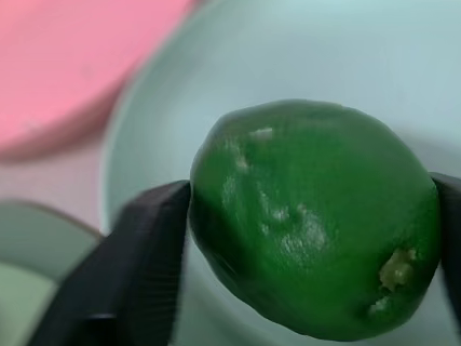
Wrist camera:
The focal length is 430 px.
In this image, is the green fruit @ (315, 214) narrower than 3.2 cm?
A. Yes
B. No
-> B.
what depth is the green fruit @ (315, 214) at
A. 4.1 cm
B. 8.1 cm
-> B.
